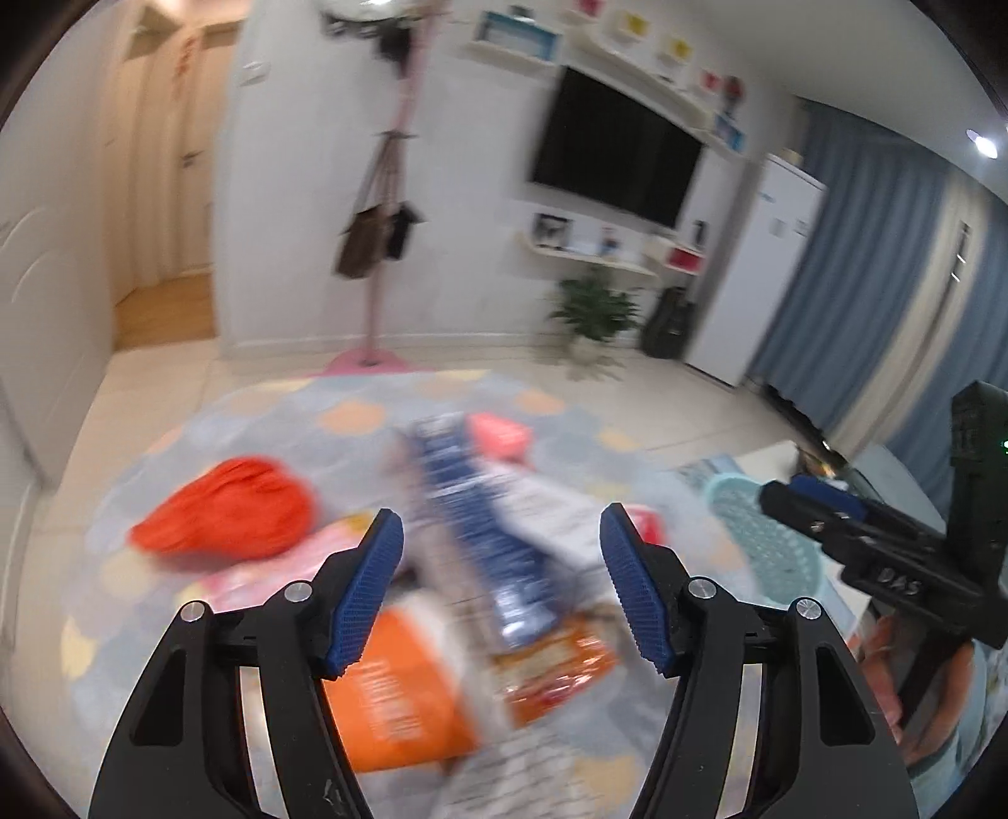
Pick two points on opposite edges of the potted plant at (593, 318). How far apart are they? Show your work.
True size ≈ 40.9 cm
Edge pixels: (560, 282), (611, 339)
Size in the image = √((611 - 560)² + (339 - 282)²) = 76 px
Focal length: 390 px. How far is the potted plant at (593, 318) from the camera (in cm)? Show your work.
Distance from the camera = focal length × true size / size in the image = 390 × 40.9 / 76 = 209.9 cm
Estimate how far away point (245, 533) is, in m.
0.171
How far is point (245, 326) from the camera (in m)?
1.421
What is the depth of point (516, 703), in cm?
16.9
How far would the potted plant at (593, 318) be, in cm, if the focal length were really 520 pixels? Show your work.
Distance from the camera = focal length × true size / size in the image = 520 × 40.9 / 76 = 279.8 cm
